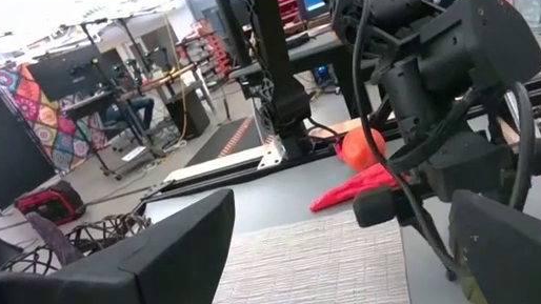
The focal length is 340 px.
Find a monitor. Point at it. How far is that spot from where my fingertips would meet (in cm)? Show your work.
Where the fingertips would meet: pixel (345, 203), depth ≈ 11.0 cm
Monitor: pixel (65, 74), depth ≈ 357.3 cm
Forward = object depth - fingertip depth = 357.3 - 11.0 = 346.3 cm
Right of the fingertips ≈ -263.4 cm
Down from the fingertips ≈ -76.0 cm
Straight-line distance = sqrt(forward^2 + right^2 + down^2) = sqrt(346.3^2 + (-263.4)^2 + (-76.0)^2) = 441.7 cm
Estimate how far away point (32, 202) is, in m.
3.240
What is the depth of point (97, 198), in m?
3.496
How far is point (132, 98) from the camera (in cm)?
404.6
